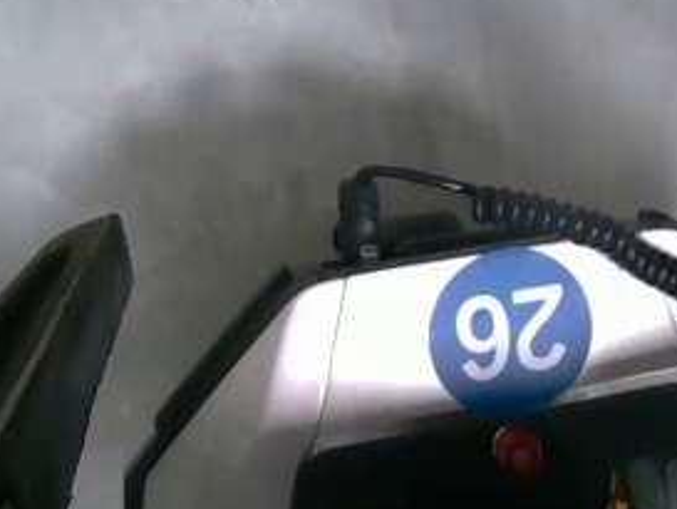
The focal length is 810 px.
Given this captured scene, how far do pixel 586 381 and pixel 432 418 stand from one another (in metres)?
0.097

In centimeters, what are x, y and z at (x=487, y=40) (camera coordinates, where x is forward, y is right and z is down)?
(67.8, 12.4, -17.8)

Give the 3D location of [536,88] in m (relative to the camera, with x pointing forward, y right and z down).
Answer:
(0.693, 0.169, -0.142)

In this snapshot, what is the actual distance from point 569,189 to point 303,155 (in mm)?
238

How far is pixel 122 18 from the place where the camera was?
2.059 feet

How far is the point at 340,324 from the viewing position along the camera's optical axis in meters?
0.454

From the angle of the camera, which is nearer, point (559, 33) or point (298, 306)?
point (298, 306)

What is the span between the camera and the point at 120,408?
2.220ft

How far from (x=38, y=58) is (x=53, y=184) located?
0.095 metres

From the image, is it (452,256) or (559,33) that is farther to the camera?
(559,33)

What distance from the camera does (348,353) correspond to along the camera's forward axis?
457mm

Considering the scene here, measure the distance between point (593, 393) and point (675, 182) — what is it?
32.4 cm

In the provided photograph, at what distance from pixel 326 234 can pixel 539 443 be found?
0.276 m

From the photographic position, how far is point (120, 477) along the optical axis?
69.4cm

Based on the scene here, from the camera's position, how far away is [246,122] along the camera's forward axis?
2.158ft

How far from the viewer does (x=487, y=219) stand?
470 millimetres

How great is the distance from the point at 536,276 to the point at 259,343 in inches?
6.47

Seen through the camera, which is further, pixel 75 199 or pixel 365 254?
pixel 75 199

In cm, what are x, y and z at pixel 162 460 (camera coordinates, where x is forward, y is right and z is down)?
(46.4, -10.1, 11.8)

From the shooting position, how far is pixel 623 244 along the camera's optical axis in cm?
45.6

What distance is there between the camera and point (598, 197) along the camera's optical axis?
0.716m
